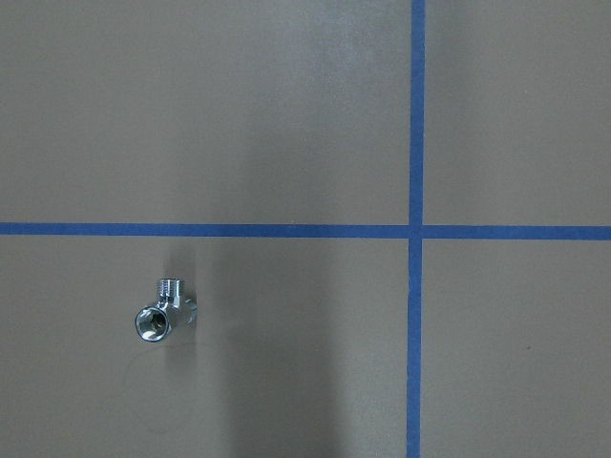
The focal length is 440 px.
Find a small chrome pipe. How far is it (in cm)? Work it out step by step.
Pixel: (175, 310)
Opposite edges: (136, 324), (184, 296)
Size in the image = √((184 − 136)² + (324 − 296)²) = 56 px
Actual size ≈ 3.9 cm
Distance from the camera = focal length × actual size / size in the image = 440 × 3.9 / 56 = 30.6 cm
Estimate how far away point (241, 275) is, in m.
0.350
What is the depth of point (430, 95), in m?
0.336
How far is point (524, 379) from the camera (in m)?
0.327
